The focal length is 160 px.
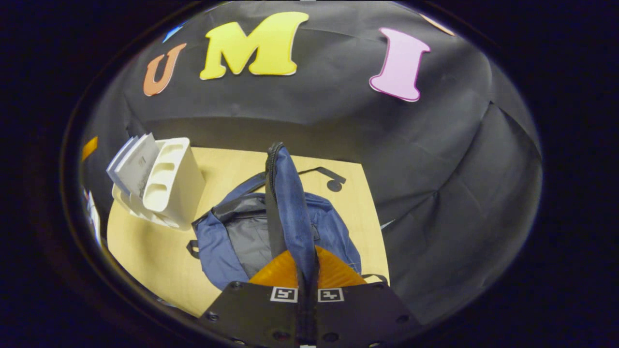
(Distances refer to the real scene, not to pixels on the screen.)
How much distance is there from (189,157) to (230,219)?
23.4 cm

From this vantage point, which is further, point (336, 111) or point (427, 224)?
point (427, 224)

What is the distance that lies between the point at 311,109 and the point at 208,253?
544 millimetres

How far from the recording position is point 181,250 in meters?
0.322

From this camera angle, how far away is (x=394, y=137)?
0.493m

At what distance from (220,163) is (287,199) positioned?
0.548 m

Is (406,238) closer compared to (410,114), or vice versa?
(410,114)

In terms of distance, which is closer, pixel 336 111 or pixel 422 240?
pixel 336 111

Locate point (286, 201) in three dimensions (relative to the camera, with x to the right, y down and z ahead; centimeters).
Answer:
(-1.5, 1.1, 12.5)

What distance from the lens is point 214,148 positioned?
0.599 m

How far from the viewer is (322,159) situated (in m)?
0.646

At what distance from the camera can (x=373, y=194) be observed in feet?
2.414

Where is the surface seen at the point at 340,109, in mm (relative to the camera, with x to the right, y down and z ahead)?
(106, -277, 431)

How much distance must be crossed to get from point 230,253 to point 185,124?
0.595 metres

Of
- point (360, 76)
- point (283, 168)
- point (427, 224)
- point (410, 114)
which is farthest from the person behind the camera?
point (427, 224)

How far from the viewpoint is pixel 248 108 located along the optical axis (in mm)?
438

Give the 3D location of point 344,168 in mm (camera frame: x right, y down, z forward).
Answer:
(157, -95, 631)

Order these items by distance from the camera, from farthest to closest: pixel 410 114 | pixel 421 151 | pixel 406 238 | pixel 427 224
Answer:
pixel 406 238, pixel 427 224, pixel 421 151, pixel 410 114

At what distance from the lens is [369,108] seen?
0.414 meters

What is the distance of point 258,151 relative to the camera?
615 millimetres

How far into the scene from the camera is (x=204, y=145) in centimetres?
58.2

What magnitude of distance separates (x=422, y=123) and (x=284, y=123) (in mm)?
491

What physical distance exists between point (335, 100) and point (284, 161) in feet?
1.307
